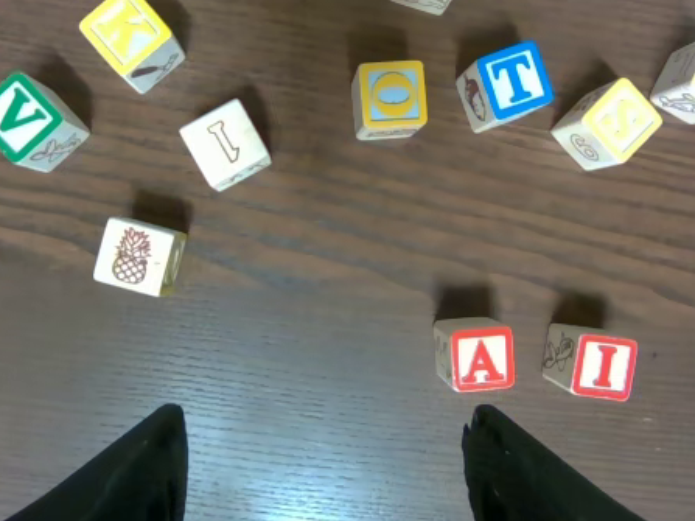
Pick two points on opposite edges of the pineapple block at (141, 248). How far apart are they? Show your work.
Real size: about 3.1 cm
Endpoints: (131, 289), (148, 223)
Size in pixels = sqrt((148 - 131)^2 + (289 - 223)^2) = 68 px
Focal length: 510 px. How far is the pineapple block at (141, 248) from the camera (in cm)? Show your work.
Distance from the camera = focal length * real size / size in pixels = 510 * 3.1 / 68 = 23.2 cm
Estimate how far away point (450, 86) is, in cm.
26.0
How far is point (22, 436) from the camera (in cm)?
25.5
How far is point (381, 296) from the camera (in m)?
0.263
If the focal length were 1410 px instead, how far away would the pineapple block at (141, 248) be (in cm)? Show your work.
Distance from the camera = focal length * real size / size in pixels = 1410 * 3.1 / 68 = 64.3 cm
